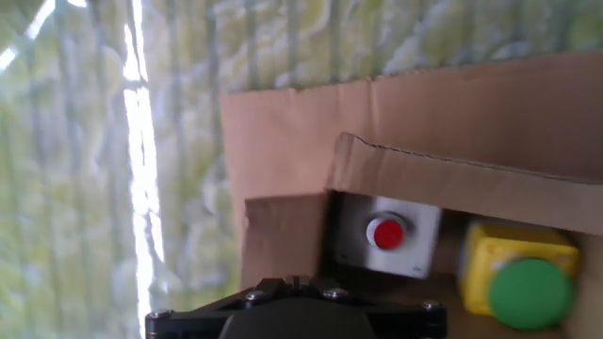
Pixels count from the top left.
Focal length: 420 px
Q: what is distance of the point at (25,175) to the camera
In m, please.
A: Approximately 0.465 m
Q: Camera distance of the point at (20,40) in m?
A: Approximately 0.436 m
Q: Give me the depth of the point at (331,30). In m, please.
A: Approximately 0.387 m
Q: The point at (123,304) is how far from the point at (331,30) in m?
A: Approximately 0.370 m
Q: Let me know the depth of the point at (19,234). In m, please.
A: Approximately 0.481 m
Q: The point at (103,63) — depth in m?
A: Approximately 0.427 m
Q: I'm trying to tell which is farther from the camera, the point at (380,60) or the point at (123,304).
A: The point at (123,304)
